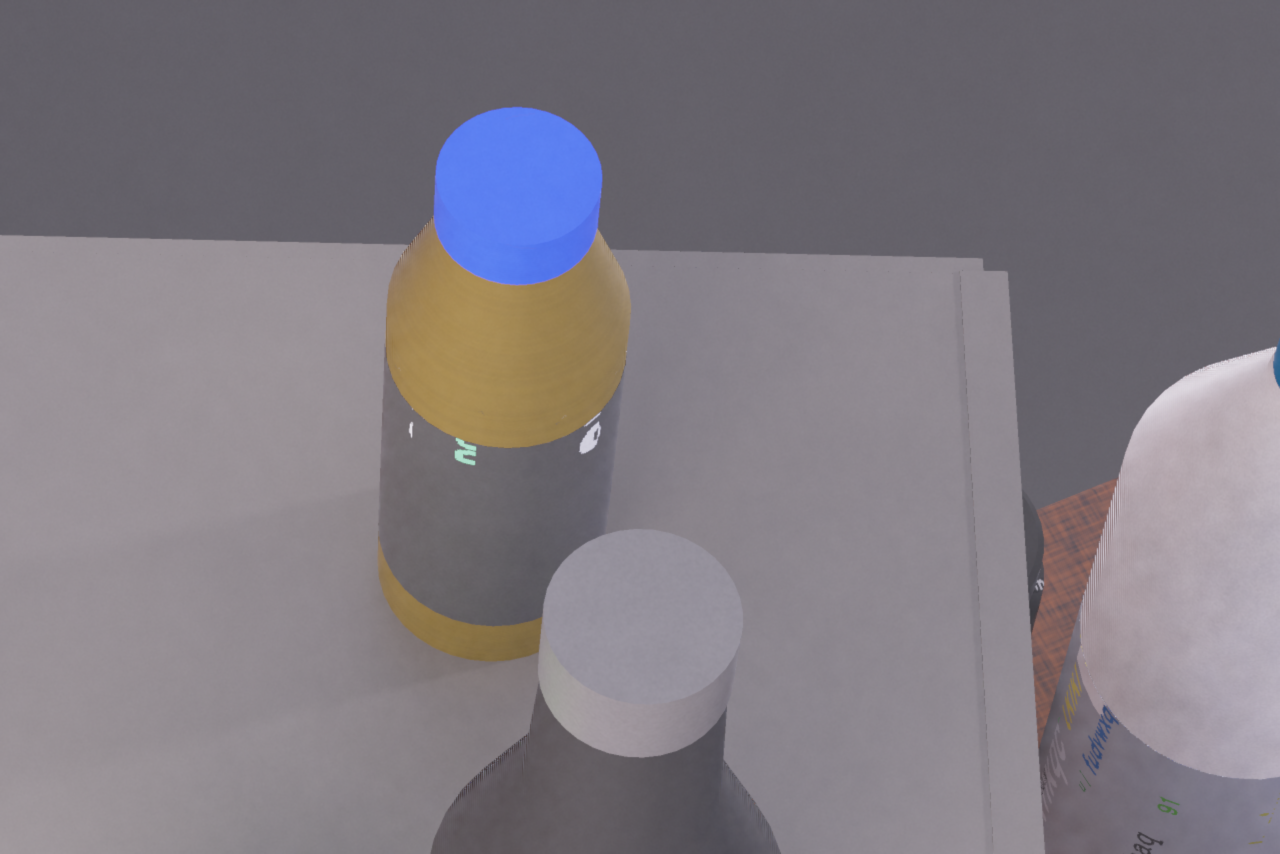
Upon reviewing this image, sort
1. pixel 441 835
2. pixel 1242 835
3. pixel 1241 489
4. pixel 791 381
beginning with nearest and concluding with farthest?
pixel 441 835
pixel 791 381
pixel 1241 489
pixel 1242 835

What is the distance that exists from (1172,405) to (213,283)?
33.9cm

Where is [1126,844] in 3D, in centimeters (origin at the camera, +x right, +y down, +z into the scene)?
(13.8, 11.8, 136.7)

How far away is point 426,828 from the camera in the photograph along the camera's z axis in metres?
0.96

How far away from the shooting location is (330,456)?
1002mm

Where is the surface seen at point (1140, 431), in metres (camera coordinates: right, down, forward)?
(0.132, 0.001, 1.277)

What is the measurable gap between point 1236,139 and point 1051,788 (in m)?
1.02

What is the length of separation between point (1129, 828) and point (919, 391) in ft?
1.21

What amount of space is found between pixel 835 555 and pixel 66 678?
16.0cm

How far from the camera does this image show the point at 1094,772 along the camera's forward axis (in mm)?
1354

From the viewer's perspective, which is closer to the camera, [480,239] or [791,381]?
[480,239]

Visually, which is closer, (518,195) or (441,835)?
(441,835)

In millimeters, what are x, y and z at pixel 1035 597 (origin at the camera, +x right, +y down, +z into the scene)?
(112, 48, 1369)

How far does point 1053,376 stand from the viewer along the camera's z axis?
2.29 metres

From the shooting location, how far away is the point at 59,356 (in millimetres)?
1010

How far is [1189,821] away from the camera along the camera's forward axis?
1.34 meters

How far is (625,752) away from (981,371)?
1.017 feet

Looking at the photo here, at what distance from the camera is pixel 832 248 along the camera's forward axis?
7.595 ft

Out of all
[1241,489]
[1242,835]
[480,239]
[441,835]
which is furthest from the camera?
[1242,835]

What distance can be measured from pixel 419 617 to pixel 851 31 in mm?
1436

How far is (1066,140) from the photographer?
7.732 feet

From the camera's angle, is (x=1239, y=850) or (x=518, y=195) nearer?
(x=518, y=195)

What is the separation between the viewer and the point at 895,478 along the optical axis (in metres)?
1.01
